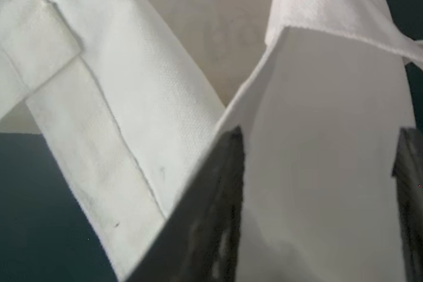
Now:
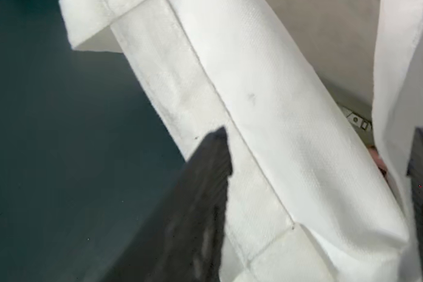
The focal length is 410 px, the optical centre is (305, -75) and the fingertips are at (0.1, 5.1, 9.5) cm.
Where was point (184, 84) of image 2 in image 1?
[103, 161]
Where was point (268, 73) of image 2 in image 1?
[177, 140]
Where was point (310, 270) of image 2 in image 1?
out of view
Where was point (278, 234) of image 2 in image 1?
out of view
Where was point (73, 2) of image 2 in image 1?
out of view
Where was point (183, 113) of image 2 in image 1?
[103, 195]
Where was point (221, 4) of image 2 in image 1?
[134, 64]
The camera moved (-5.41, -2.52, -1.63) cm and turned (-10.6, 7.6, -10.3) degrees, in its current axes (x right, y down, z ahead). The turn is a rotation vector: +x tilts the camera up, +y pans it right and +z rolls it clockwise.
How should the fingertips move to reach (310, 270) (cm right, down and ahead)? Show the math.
In image 1: out of view, so can't triangulate
Depth ≈ 15.3 cm
Right of the camera ≈ 0.2 cm
Down from the camera ≈ 12.1 cm
Offset = (right, down, depth) − fingertips = (0.2, 12.1, 15.3) − (0.1, 5.1, 9.5) = (0.1, 7.0, 5.8) cm
Between the fingers? no
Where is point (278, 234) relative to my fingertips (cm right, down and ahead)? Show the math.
In image 1: out of view, so can't triangulate
Depth ≈ 15.7 cm
Right of the camera ≈ -1.1 cm
Down from the camera ≈ 11.1 cm
Offset = (right, down, depth) − fingertips = (-1.1, 11.1, 15.7) − (0.1, 5.1, 9.5) = (-1.2, 6.0, 6.2) cm
Between the fingers? no
